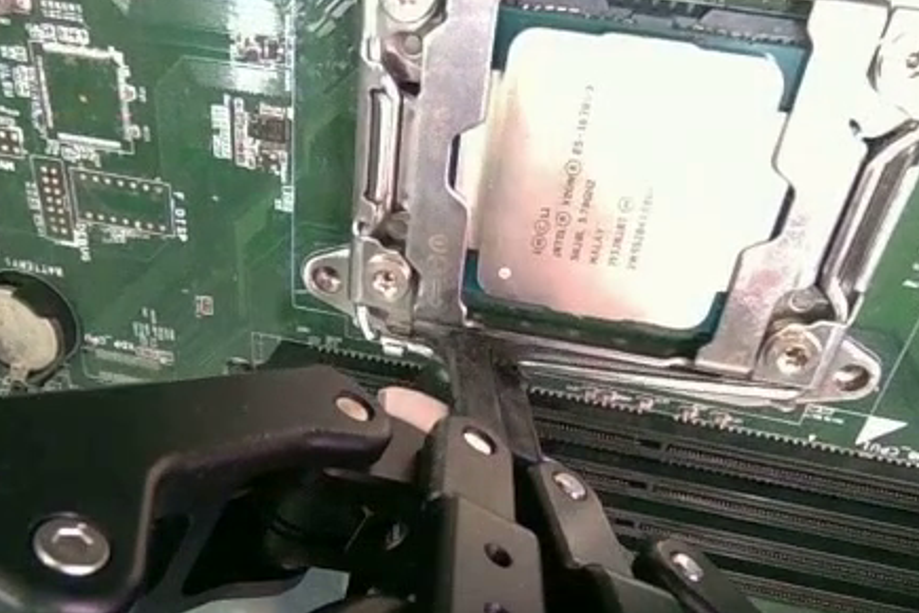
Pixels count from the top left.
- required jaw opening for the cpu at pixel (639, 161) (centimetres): 5
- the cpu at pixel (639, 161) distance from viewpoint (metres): 0.12
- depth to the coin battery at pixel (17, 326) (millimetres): 173
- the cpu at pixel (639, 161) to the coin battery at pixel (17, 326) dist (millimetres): 127
